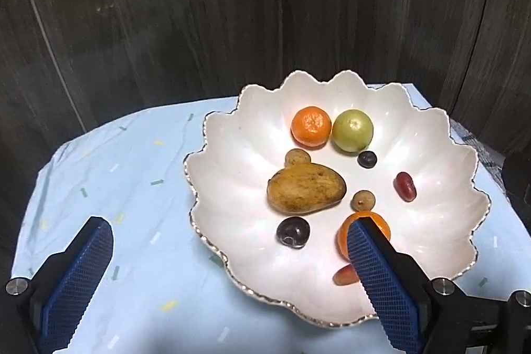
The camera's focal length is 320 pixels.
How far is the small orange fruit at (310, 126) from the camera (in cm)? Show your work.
Real size ≈ 4.6 cm
Opposite edges: (291, 121), (330, 132)
Apparent size = √((330 − 291)² + (132 − 121)²) = 41 px
Distance from the camera = focal length × real size / apparent size = 320 × 4.6 / 41 = 35.9 cm
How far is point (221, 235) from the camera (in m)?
0.260
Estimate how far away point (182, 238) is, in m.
0.303
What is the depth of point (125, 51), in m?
0.465
